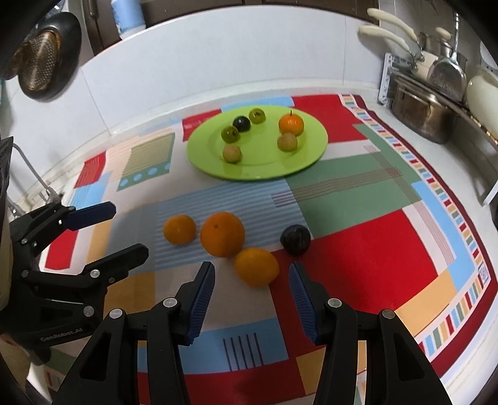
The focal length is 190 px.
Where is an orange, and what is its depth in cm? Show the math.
Position in the image: (222, 232)
Edges: (222, 212), (222, 257)
Size in the image = 257 − 212 = 45 px
Actual size ≈ 4.0 cm
Depth = focal length × actual size / size in the image = 190 × 4.0 / 45 = 16.9 cm
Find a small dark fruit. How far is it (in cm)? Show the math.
Position in the image: (296, 236)
Edges: (285, 228), (307, 250)
Size in the image = √((307 − 285)² + (250 − 228)²) = 31 px
Actual size ≈ 2.7 cm
Depth = focal length × actual size / size in the image = 190 × 2.7 / 31 = 16.5 cm
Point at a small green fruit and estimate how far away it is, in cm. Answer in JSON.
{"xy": [230, 135], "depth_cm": 27.9}
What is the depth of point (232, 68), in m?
0.31
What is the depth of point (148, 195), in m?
0.25
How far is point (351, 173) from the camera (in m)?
0.23
